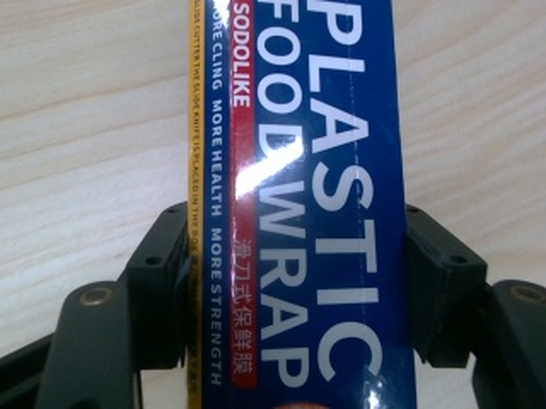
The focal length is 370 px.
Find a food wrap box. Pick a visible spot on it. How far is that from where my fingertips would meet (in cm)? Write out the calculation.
Where the fingertips would meet: at (286, 229), depth: about 11.4 cm
Food wrap box: at (301, 345), depth: about 7.7 cm
Ahead = object depth - fingertip depth = 7.7 - 11.4 = -3.7 cm
Right of the fingertips: about 0.0 cm
Down from the fingertips: about 2.2 cm
Distance = sqrt(ahead^2 + right^2 + down^2) = sqrt((-3.7)^2 + 0.0^2 + 2.2^2) = 4.3 cm
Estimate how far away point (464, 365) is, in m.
0.077
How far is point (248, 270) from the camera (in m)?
0.079
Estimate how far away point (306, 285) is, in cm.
8.0
